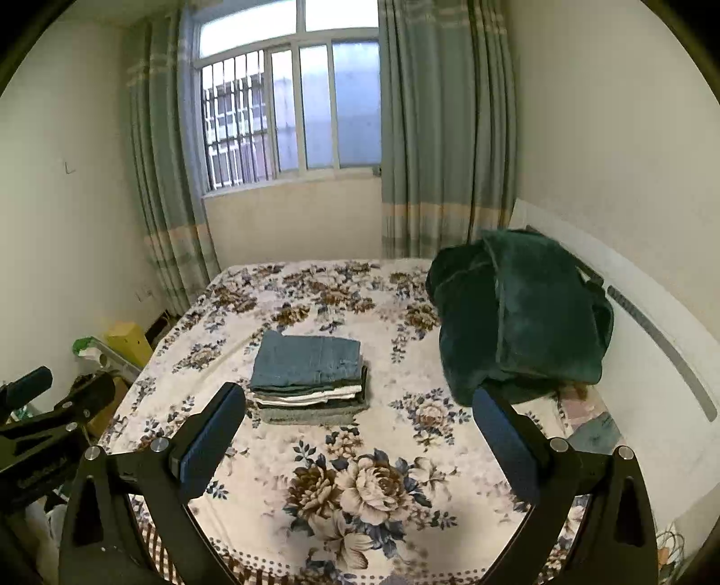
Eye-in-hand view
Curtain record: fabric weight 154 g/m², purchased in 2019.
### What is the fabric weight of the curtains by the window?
The curtains' fabric weight is 154 g/m².

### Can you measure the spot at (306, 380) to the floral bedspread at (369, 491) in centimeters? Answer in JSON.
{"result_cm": 33}

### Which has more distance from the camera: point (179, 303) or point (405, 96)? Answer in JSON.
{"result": "point (179, 303)"}

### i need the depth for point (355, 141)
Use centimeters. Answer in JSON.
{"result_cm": 160}

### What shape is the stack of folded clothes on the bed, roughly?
The stack is roughly rectangular.

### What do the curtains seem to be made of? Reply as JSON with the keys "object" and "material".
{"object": "curtains", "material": "fabric"}

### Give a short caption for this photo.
Robot grippers facing a bed with folded laundry

